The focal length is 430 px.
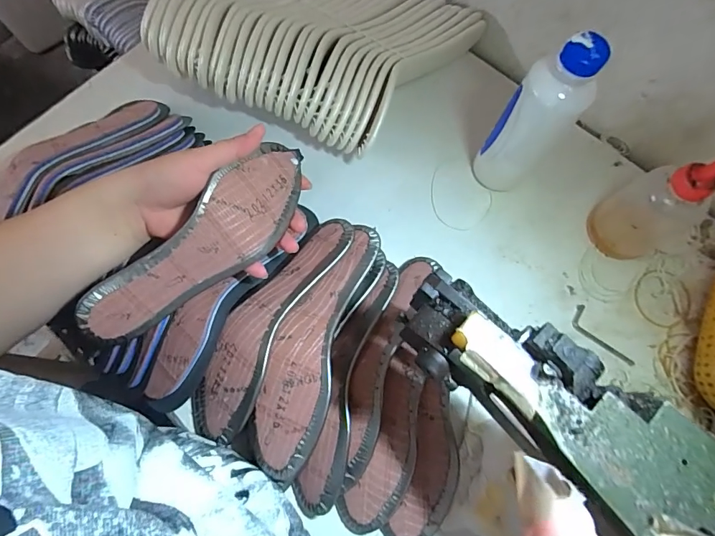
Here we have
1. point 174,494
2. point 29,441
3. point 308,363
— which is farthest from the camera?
point 308,363

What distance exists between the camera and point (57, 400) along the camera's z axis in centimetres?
25.7

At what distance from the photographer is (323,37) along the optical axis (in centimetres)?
43.4

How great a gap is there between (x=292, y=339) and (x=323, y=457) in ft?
0.332

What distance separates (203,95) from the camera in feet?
1.630

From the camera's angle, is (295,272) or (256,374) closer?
(256,374)

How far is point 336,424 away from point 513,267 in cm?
23.6

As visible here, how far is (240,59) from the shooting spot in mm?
428

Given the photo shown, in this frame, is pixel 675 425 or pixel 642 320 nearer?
pixel 675 425

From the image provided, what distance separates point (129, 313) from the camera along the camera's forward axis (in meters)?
0.341

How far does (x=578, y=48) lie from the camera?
0.308 meters

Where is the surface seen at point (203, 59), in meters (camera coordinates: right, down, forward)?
(-0.156, -0.211, 0.424)

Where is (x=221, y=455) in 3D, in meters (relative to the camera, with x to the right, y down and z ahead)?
(-0.107, 0.147, 0.332)

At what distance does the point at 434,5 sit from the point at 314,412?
17.14 inches

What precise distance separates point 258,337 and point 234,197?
0.119 m

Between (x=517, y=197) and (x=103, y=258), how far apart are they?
405 mm

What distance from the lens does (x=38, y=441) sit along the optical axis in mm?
206

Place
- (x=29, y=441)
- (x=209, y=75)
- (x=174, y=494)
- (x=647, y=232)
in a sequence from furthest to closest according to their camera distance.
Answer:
(x=209, y=75) → (x=647, y=232) → (x=174, y=494) → (x=29, y=441)

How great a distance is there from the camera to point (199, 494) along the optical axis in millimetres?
284

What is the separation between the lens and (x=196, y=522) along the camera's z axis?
27.4 centimetres

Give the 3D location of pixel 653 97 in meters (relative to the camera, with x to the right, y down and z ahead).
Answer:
(0.285, -0.165, 0.414)

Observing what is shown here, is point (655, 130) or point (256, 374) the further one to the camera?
point (655, 130)

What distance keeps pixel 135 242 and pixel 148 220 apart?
0.026 meters
